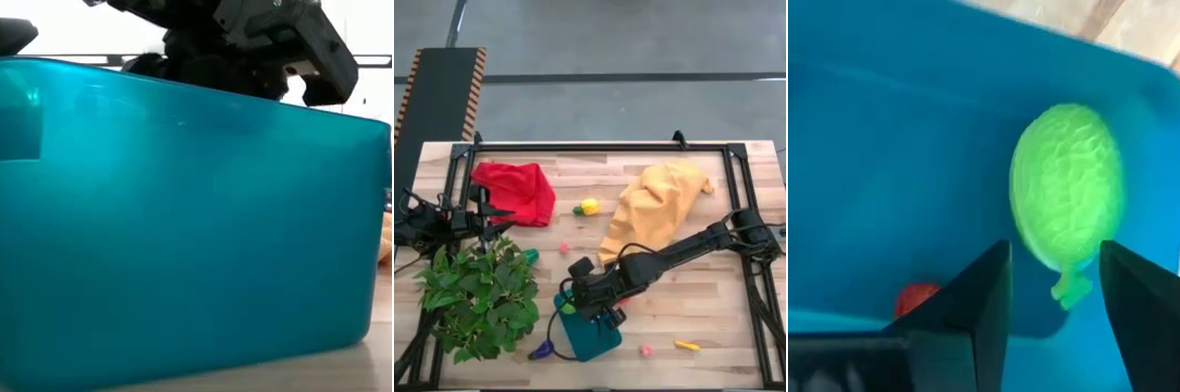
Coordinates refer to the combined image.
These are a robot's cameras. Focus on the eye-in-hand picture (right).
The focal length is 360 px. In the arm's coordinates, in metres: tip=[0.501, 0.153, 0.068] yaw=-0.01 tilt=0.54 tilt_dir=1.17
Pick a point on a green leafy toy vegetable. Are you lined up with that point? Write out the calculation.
Green leafy toy vegetable: at (1068, 196)
Going straight down, the gripper lands at: (1036, 252)
Error right in the picture ≈ 0.009 m
Error up in the picture ≈ 0.021 m
Picture right, in the arm's axes = (cos(yaw), sin(yaw)) = (cos(-0.01), sin(-0.01)) = (1.000, -0.010)
Picture up, in the arm's axes = (-sin(yaw), cos(yaw)) = (0.010, 1.000)
Move = error right × picture right + error up × picture up = 0.009 × (1.000, -0.010) + 0.021 × (0.010, 1.000) = (0.009, 0.021) m
Target = tip + move = (0.501, 0.153) + (0.009, 0.021) = (0.510, 0.174) m
Distance to move = √(0.009² + 0.021²) = 0.023 m
Lined up (within 0.02 m)? 0.023 ≥ 0.02, so no
